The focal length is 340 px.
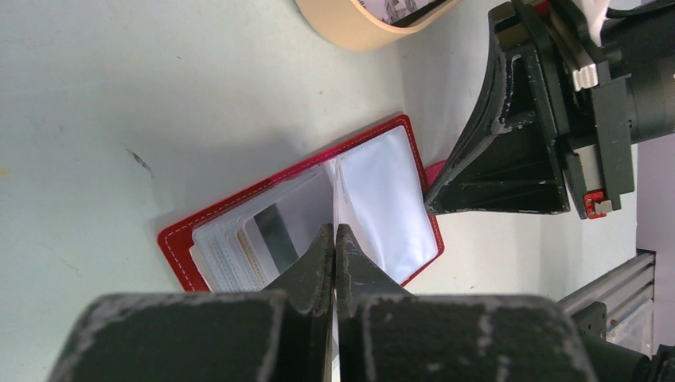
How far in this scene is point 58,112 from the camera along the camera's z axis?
12.6 cm

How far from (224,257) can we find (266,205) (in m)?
0.03

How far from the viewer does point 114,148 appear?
13.6cm

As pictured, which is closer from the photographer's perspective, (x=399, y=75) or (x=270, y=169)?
(x=270, y=169)

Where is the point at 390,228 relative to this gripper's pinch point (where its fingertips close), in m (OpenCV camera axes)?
(0.032, 0.004, 0.054)

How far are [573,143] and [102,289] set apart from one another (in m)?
0.21

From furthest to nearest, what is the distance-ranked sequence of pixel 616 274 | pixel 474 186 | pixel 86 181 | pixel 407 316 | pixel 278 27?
pixel 616 274 → pixel 474 186 → pixel 278 27 → pixel 86 181 → pixel 407 316

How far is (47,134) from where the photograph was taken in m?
0.12

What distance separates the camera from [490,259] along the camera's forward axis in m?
0.29

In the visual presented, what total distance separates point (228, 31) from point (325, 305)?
142 mm

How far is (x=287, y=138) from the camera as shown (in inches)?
7.02

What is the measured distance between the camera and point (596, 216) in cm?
16.7

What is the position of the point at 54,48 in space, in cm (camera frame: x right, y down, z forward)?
(-10.5, -5.3, 12.5)

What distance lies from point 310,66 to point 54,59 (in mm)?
108

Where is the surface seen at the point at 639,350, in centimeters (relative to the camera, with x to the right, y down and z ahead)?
(44.5, 23.5, 50.3)

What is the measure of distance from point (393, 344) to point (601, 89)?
0.14 metres

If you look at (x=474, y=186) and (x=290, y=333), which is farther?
(x=474, y=186)

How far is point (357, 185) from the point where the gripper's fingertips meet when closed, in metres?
0.05

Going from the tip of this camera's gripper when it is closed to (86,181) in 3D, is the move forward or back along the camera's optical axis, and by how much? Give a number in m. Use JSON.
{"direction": "back", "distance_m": 0.018}

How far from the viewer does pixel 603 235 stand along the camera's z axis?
16.64 inches

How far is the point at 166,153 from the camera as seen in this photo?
0.15 m

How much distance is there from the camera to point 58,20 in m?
0.12

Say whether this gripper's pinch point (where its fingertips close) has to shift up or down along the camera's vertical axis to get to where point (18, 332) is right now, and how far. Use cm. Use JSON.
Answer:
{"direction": "down", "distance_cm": 3.3}

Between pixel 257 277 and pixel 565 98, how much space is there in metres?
0.15

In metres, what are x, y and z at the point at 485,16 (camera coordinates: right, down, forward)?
(0.115, -0.139, 0.269)

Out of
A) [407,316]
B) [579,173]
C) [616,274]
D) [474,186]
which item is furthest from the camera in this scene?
[616,274]

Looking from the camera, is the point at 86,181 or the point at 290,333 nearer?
the point at 290,333
